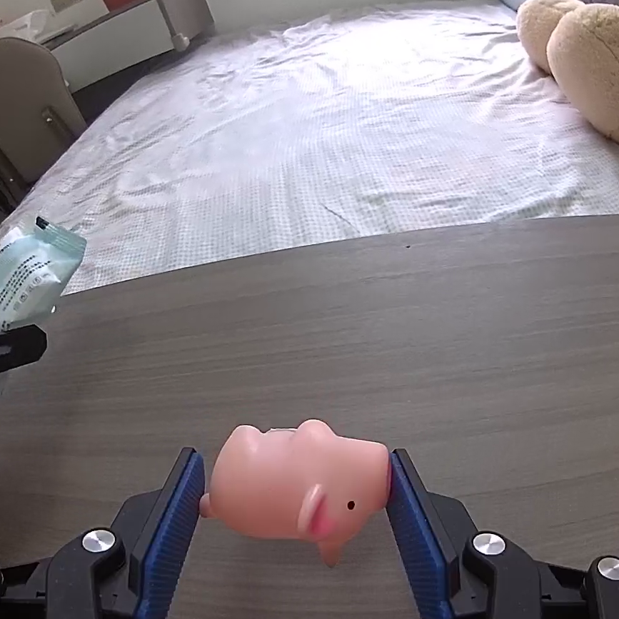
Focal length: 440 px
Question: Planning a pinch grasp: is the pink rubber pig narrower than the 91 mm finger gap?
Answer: yes

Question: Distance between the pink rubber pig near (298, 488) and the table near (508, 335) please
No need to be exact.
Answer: 130 mm

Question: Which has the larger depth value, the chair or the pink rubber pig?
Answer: the chair

